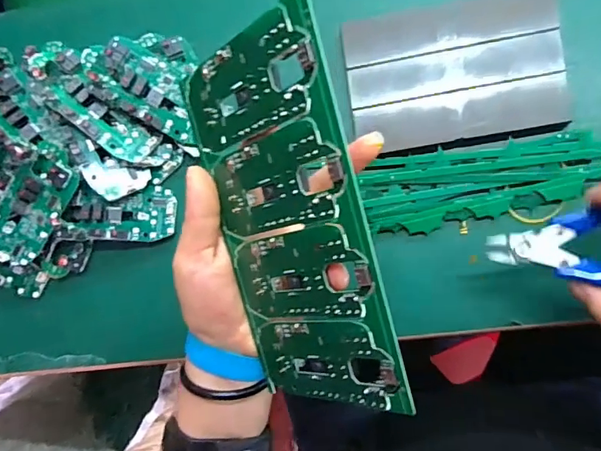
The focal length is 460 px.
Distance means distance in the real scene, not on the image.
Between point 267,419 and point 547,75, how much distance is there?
0.310 meters

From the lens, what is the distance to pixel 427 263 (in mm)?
339

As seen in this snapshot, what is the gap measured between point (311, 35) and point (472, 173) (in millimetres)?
177

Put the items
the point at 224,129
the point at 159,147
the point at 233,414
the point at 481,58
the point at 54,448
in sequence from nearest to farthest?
1. the point at 224,129
2. the point at 233,414
3. the point at 481,58
4. the point at 159,147
5. the point at 54,448

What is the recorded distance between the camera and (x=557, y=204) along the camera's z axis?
31.7 centimetres

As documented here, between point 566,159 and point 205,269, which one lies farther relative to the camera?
point 566,159

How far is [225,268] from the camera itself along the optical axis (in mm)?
273

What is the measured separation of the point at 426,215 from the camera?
0.331 meters

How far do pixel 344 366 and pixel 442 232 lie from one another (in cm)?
14.8

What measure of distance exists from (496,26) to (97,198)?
321 mm

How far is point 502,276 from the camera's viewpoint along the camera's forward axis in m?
0.321

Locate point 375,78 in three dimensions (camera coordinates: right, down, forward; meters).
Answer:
(0.056, -0.106, 0.347)

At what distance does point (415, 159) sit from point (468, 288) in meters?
0.103

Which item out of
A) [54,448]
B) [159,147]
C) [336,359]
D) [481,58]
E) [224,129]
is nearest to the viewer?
[336,359]

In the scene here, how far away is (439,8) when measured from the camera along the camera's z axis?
35.6 cm

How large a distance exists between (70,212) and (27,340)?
0.114 metres

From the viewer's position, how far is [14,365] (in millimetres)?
389

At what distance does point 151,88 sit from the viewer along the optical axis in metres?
0.358

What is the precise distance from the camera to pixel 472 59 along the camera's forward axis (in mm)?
330

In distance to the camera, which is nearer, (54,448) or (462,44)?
(462,44)

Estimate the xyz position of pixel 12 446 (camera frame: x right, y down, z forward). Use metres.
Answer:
(-0.412, 0.320, 0.664)

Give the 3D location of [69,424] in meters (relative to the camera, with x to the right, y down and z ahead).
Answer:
(-0.372, 0.326, 0.748)

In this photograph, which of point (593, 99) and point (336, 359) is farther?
point (593, 99)
